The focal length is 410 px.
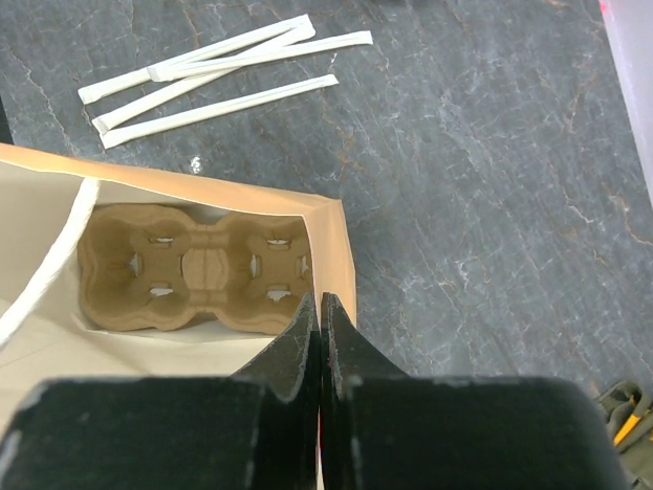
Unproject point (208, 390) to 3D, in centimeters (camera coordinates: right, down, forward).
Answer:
(-1.0, 1.2, 3.3)

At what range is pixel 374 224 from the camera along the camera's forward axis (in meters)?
0.44

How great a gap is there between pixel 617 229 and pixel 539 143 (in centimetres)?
15.7

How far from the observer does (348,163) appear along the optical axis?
44.1cm

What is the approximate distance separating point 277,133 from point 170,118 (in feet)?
0.34

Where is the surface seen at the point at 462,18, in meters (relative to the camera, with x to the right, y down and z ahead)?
(0.163, -0.272, 0.487)

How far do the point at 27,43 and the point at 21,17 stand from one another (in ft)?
0.08

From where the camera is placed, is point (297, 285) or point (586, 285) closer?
point (297, 285)

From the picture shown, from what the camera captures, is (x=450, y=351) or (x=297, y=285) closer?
(x=297, y=285)

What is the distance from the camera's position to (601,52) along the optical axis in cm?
53.5

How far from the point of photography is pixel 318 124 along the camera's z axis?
435 millimetres

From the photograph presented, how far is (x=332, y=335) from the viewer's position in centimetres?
10.2

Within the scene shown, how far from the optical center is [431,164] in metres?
0.46

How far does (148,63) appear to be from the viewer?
39.8 centimetres

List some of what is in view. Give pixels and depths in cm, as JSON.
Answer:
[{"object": "cardboard cup carrier", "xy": [194, 269], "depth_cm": 33.7}]

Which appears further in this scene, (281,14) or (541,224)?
(541,224)

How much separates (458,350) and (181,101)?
0.39 metres

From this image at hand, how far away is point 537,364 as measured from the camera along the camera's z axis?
482 millimetres
